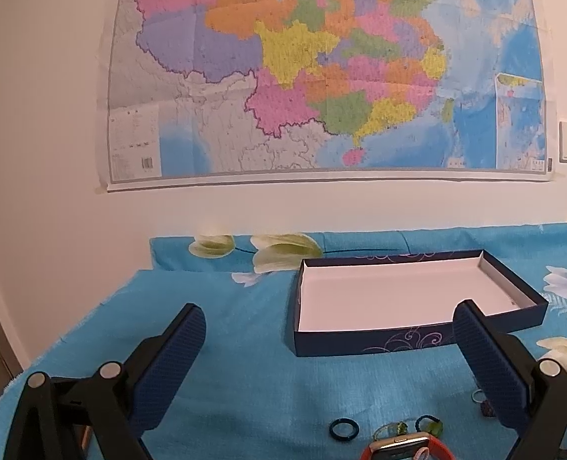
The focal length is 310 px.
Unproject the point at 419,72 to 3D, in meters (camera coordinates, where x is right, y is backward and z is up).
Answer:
(0.224, -0.437, 0.271)

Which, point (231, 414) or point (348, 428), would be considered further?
point (231, 414)

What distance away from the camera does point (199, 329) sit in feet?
0.353

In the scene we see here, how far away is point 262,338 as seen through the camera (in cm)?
32.5

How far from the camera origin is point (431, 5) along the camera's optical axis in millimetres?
395

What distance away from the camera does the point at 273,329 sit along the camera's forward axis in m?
0.339

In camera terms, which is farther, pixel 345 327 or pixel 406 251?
pixel 406 251

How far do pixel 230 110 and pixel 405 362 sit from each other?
1.523 ft

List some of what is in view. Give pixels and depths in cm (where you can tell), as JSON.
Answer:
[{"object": "cloth-covered table", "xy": [235, 370], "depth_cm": 27.4}, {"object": "dark ring", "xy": [341, 428]}, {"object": "large map", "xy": [325, 46], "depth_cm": 44.8}]

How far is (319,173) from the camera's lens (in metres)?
0.513

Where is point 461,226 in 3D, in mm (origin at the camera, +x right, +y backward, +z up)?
(329, -501, 5)

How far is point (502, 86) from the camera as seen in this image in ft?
1.371

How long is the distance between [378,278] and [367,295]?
0.050m

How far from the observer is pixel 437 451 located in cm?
14.8

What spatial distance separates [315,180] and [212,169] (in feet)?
0.608

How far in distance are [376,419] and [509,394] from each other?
0.598 feet

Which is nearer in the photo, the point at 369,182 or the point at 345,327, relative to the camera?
the point at 345,327

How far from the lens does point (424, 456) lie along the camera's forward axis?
149mm
